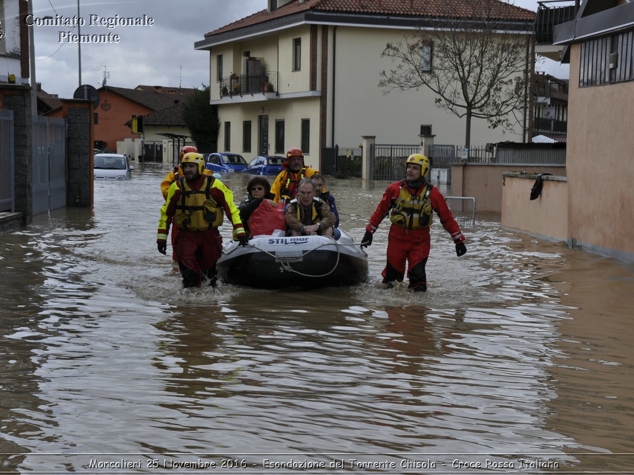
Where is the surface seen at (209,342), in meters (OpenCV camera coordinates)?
(-0.95, 0.93, 7.65)

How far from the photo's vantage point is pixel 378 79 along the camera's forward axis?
140ft

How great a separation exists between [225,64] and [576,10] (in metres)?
32.4

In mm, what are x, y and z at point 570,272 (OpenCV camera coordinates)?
(3652, 503, 12414)

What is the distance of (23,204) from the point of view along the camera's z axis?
17207mm

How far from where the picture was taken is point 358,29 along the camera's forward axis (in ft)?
137

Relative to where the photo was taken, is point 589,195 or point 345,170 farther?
point 345,170

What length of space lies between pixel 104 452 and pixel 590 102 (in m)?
11.8

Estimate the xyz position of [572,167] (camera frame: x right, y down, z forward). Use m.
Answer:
(4.47, -1.23, 15.06)

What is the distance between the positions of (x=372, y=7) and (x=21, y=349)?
37407 millimetres

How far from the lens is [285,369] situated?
6690 millimetres

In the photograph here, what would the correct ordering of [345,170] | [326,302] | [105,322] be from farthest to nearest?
[345,170]
[326,302]
[105,322]

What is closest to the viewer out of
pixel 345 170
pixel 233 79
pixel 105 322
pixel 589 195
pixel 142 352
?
pixel 142 352

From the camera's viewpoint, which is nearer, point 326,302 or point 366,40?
point 326,302

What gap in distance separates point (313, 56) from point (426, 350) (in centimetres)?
3526

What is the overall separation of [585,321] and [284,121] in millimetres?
38242

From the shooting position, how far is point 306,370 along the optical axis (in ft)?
21.9

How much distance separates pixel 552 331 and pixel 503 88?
35629mm

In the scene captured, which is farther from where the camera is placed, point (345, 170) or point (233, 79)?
point (233, 79)

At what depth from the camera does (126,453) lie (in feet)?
15.7

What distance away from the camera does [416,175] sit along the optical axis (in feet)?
32.8

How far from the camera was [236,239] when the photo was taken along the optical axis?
10.2 metres

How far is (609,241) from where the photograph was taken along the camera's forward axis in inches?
528
